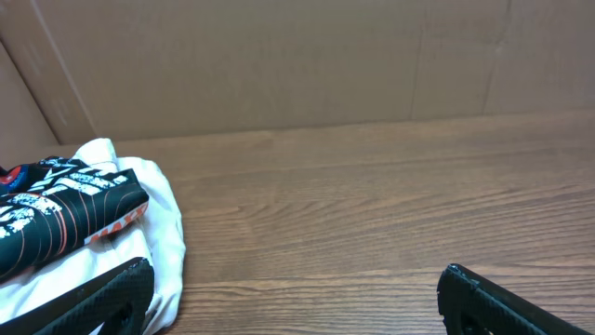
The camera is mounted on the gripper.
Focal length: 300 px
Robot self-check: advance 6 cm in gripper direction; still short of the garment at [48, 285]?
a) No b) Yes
b)
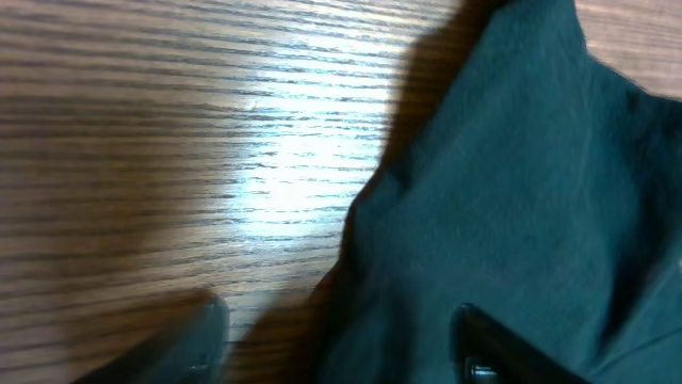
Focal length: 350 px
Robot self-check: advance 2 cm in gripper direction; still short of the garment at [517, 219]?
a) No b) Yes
b)
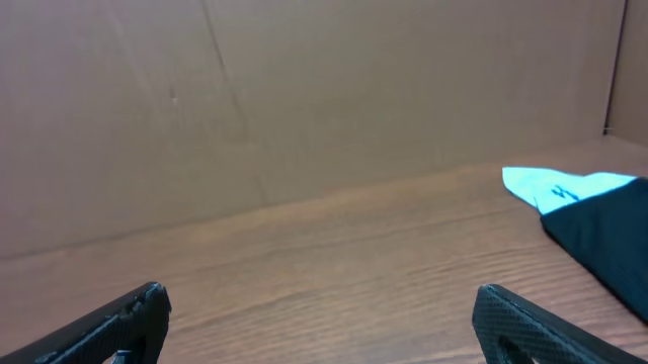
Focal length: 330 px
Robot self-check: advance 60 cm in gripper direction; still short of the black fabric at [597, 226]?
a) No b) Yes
a)
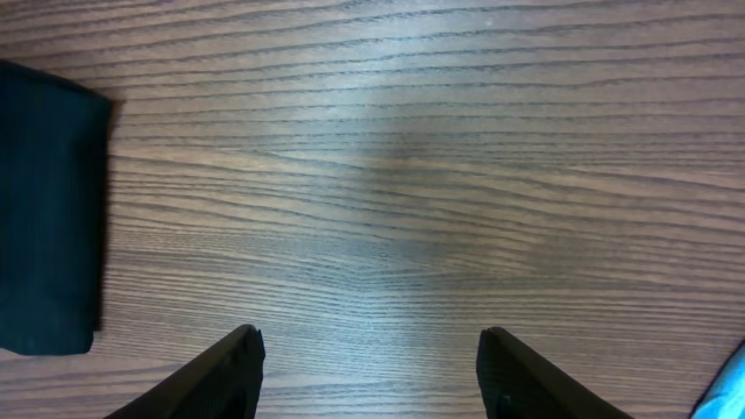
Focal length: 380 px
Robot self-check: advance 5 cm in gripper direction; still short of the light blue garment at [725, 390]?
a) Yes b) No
a)
